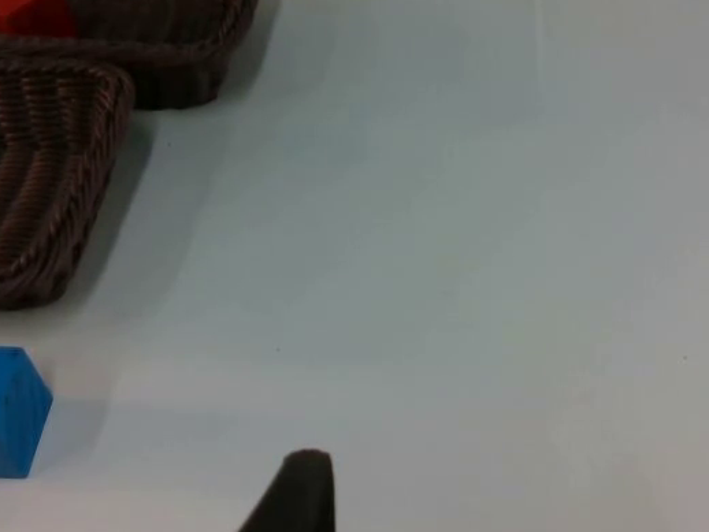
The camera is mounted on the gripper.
### Distance to the surface at (x=13, y=121) exceeds distance to the surface at (x=609, y=278) by how much?
About 78 millimeters

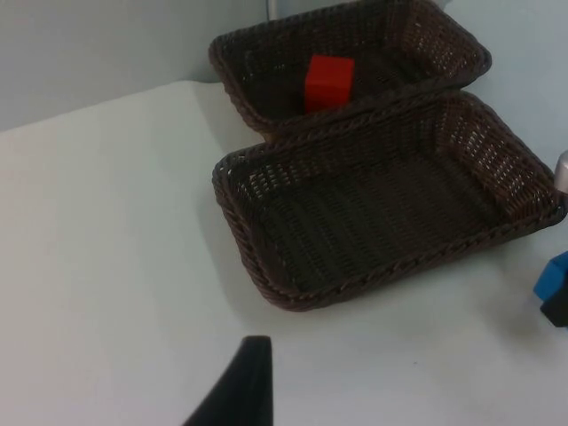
### Distance to the surface at (x=100, y=79) exceeds distance to the surface at (x=445, y=397) by how much?
About 231 millimeters

